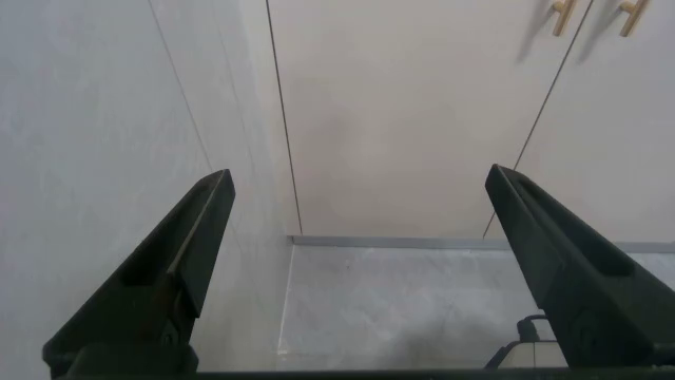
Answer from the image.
<question>Could you check which is nearer to the camera, the surface at (477, 136) or the surface at (42, 320)? Format: JSON</question>
<answer>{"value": "surface at (42, 320)"}</answer>
<question>What's the range from the camera to the surface at (142, 103) in cm? Round it. Format: JSON</question>
<answer>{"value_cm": 24}</answer>
<question>Depth estimate for the surface at (11, 330), please. Use cm. Round it. Format: JSON</question>
<answer>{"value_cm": 15}</answer>
